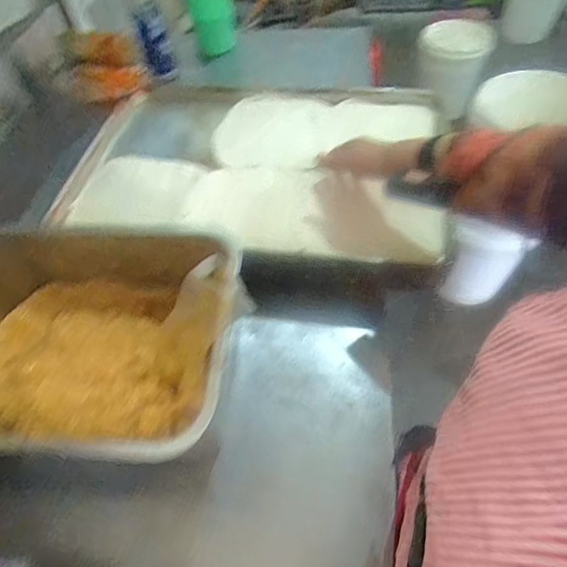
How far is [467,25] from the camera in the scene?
1849mm

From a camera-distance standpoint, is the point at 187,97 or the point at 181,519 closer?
the point at 181,519

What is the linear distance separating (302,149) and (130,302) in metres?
0.449

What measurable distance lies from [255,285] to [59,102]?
78.3 centimetres

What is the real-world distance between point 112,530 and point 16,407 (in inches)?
6.90

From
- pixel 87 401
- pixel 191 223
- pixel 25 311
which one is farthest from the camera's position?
pixel 191 223

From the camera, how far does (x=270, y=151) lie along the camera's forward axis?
825mm

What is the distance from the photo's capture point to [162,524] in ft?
1.584

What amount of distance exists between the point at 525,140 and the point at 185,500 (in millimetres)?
531

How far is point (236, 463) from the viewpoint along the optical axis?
0.512 metres

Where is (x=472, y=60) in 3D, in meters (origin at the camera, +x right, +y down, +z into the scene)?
(0.938, -1.108, 2.075)

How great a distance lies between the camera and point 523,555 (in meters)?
0.243

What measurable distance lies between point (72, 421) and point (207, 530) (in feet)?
0.663

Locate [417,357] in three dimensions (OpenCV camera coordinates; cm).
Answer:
(17.1, 9.5, 53.4)

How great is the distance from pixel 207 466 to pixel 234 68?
114.6 centimetres

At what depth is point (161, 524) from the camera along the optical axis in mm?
483

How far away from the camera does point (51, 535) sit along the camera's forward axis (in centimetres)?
44.7

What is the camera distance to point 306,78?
4.576 feet

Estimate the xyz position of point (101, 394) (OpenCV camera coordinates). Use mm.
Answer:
(-198, 120, 453)

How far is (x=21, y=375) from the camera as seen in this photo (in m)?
0.466

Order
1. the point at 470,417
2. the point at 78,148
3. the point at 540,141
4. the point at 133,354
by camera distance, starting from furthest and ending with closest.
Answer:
the point at 78,148 > the point at 133,354 > the point at 540,141 > the point at 470,417

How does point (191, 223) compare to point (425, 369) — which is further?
point (191, 223)

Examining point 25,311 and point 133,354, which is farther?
point 25,311
